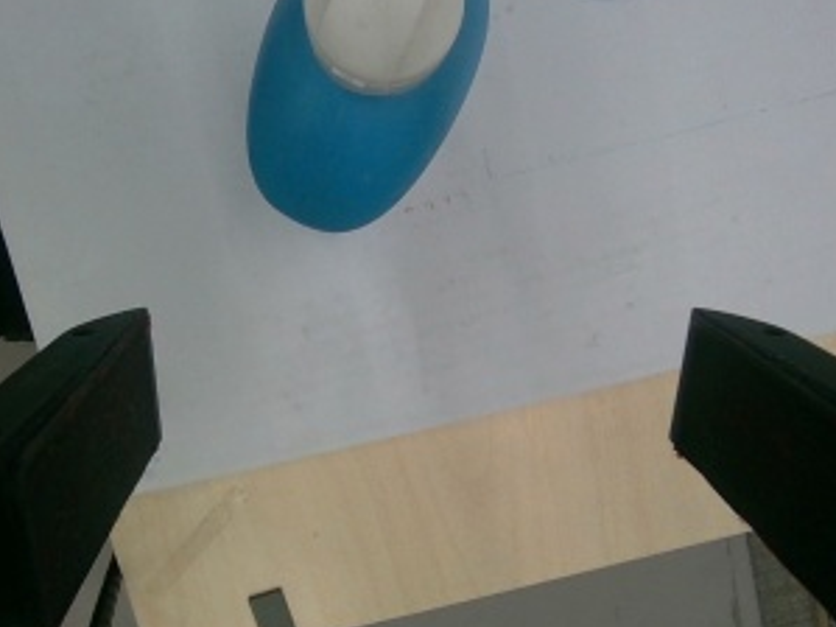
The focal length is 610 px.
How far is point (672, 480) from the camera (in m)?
0.335
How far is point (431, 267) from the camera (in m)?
0.319
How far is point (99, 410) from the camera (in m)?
0.077
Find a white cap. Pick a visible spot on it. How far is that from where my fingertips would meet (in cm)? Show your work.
Where the fingertips would meet: at (405, 336), depth ≈ 11.2 cm
White cap: at (384, 12), depth ≈ 11.6 cm
Ahead = object depth − fingertip depth = 11.6 − 11.2 = 0.4 cm
Right of the fingertips ≈ -0.4 cm
Down from the fingertips ≈ -6.2 cm
Total distance = √(ahead² + right² + down²) = √(0.4² + (-0.4)² + (-6.2)²) = 6.2 cm
